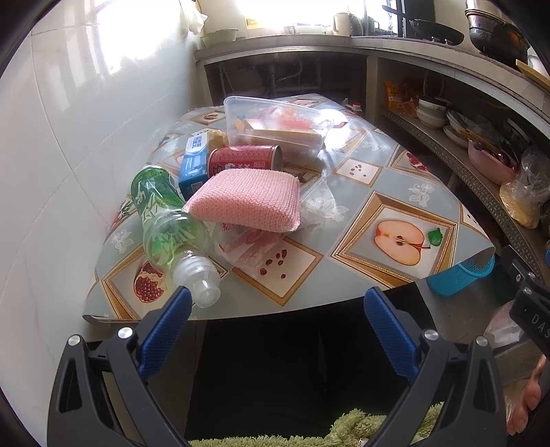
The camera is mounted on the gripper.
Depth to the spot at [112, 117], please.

Maybe 311 mm.

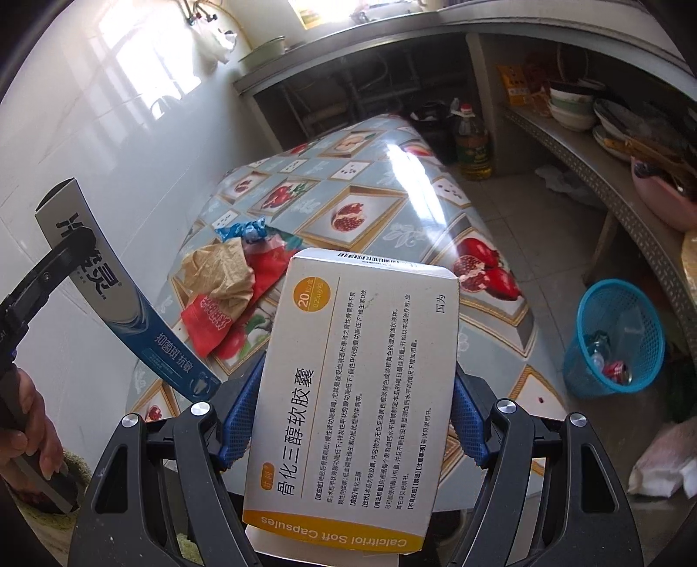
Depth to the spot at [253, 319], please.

Maybe 311 mm.

